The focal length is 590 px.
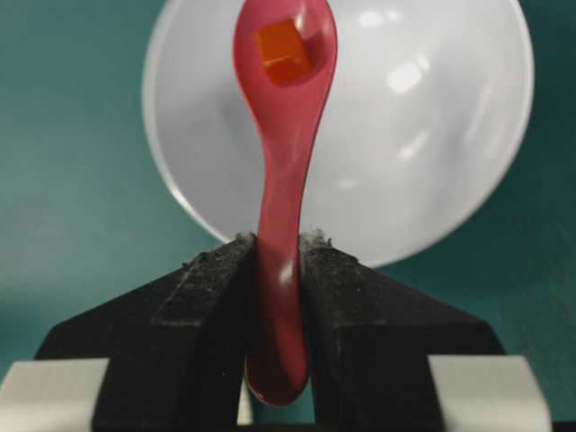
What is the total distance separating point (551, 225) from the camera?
10.31 inches

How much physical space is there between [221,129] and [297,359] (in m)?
0.162

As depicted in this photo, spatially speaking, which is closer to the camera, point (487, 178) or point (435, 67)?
point (487, 178)

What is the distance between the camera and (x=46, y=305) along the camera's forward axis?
32.4cm

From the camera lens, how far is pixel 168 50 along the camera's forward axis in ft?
0.860

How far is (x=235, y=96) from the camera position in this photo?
29.1 centimetres

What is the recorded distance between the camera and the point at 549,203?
26.3 cm

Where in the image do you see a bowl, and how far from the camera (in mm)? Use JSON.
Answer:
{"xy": [433, 136], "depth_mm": 264}

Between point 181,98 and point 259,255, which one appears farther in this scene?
point 181,98

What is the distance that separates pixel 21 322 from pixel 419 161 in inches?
9.17

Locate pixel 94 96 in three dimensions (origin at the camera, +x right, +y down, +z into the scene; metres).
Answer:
(-0.111, -0.069, 0.339)

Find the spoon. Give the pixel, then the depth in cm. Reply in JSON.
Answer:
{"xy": [283, 180], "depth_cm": 16.3}

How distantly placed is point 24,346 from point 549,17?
0.318m

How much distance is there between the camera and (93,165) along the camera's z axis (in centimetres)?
33.2

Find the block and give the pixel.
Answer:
(282, 52)

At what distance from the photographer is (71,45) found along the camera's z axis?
0.350 meters

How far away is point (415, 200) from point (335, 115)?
6.4cm

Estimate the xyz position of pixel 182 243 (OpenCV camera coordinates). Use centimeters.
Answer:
(-5.5, 1.4, 30.9)

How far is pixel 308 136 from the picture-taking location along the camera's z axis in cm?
16.5

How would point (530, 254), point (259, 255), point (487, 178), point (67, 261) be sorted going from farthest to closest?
1. point (67, 261)
2. point (530, 254)
3. point (487, 178)
4. point (259, 255)
